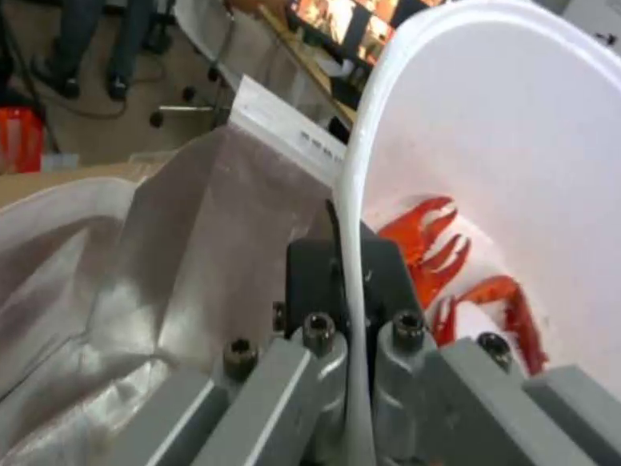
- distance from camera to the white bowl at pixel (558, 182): 214 millimeters.
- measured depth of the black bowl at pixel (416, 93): No black bowl in view.
